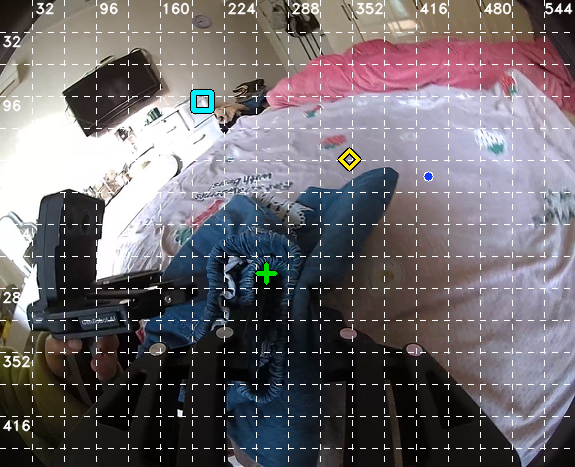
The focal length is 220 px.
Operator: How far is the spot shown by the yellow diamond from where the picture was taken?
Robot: Estimated at 0.324 m.
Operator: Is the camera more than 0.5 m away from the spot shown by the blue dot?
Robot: no
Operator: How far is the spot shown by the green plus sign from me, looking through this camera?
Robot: Maybe 0.118 m.
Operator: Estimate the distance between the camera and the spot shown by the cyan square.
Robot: About 1.414 m from the camera.
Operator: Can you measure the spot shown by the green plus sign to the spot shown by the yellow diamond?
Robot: Roughly 0.273 m.
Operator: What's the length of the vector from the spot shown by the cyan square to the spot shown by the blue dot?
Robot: I get 1.754 m.
